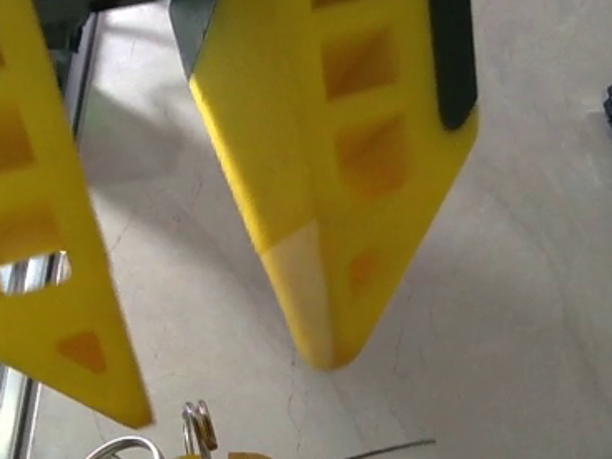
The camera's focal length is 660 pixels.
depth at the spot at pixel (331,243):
87 mm
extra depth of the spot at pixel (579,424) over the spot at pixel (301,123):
371 mm
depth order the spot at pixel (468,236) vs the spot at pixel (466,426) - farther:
The spot at pixel (468,236)
